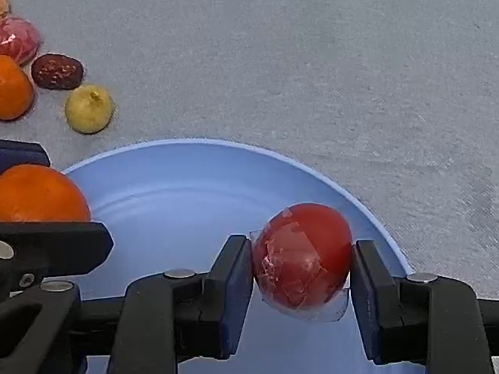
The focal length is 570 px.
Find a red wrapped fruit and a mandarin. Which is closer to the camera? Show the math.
Red wrapped fruit: at (304, 256), depth ≈ 13.8 cm
Mandarin: at (33, 196), depth ≈ 16.5 cm
Depths: 13.8 < 16.5
Closer to the camera: red wrapped fruit
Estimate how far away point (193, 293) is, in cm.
10.2
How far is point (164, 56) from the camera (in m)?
0.333
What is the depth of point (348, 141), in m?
0.290
